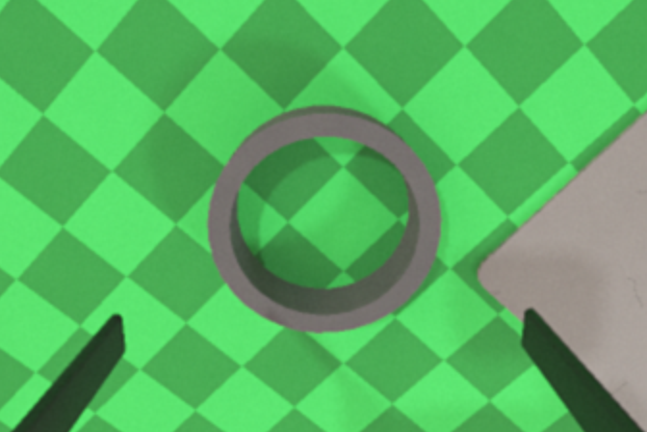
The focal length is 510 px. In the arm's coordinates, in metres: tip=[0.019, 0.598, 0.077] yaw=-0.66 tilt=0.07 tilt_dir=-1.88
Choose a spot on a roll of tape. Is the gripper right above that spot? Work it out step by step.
Roll of tape: at (339, 299)
Where the gripper would land: (316, 200)
Error right in the image ≈ 0.010 m
Error up in the image ≈ -0.042 m
Image right, in the arm's axes = (cos(yaw), sin(yaw)) = (cos(-0.66), sin(-0.66)) = (0.790, -0.613)
Image up, in the arm's axes = (-sin(yaw), cos(yaw)) = (0.613, 0.790)
Move = error right * image right + error up * image up = 0.010 * (0.790, -0.613) + (-0.042) * (0.613, 0.790) = (-0.018, -0.039) m
New position = tip + move = (0.019, 0.598) + (-0.018, -0.039) = (0.001, 0.559) m
Distance to move = sqrt((-0.018)^2 + (-0.039)^2) = 0.043 m
Lined up (within 0.02 m)? 0.043 >= 0.02, so no
